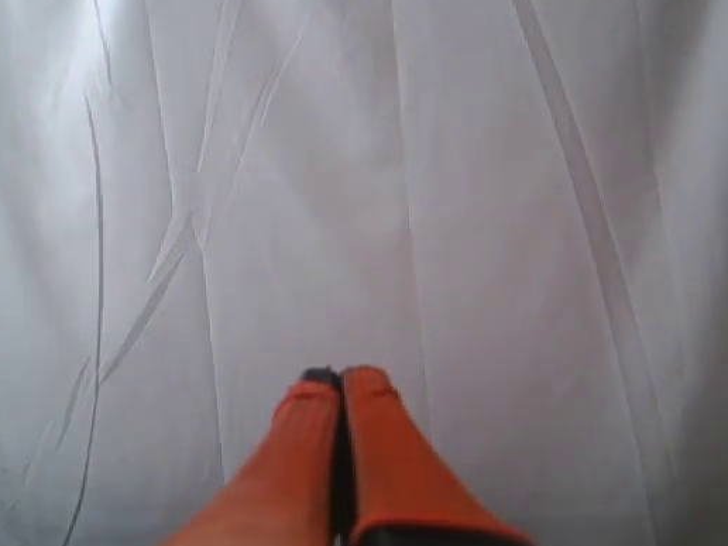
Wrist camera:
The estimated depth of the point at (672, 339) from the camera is 76.6 cm.
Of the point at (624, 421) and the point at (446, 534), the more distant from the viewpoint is the point at (624, 421).
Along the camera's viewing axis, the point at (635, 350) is 77.2 cm out.
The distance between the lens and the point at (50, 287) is 84.9 cm.
